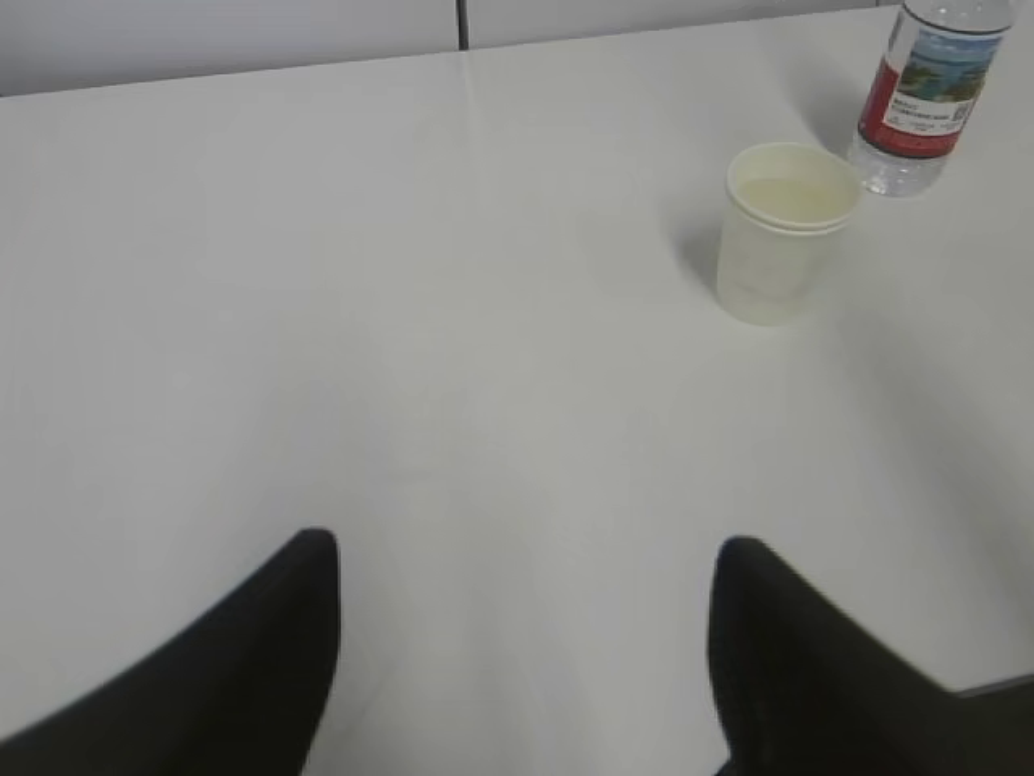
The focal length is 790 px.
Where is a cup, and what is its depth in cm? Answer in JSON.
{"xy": [795, 194], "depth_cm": 43.1}
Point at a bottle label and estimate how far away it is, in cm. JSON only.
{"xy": [928, 84], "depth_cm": 48.6}
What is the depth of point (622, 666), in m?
0.344
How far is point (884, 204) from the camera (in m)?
0.545
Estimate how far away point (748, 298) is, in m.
0.461
